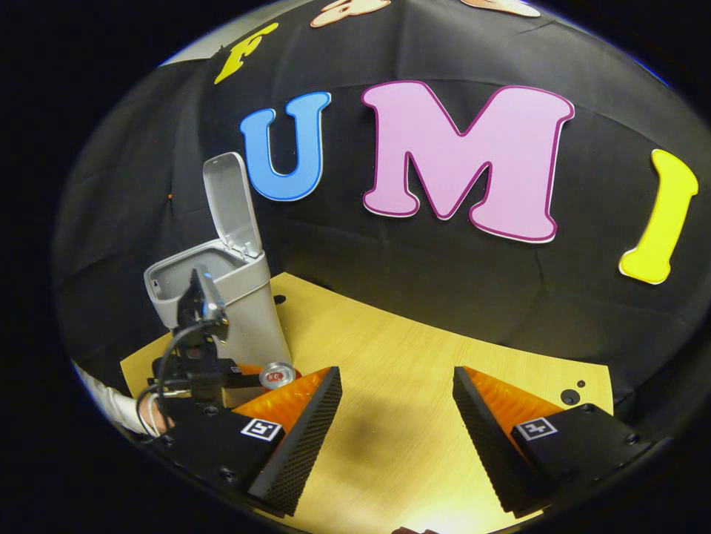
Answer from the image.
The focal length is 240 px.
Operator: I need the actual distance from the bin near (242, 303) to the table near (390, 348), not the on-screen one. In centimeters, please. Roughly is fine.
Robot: ~37 cm
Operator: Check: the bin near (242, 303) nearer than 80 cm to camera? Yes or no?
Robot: yes
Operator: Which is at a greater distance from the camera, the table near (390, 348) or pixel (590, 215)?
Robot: the table near (390, 348)
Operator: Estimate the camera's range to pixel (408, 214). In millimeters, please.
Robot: ~454 mm
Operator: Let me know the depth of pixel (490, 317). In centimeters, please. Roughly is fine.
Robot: ~47 cm
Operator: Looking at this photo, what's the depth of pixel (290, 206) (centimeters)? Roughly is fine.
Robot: ~62 cm
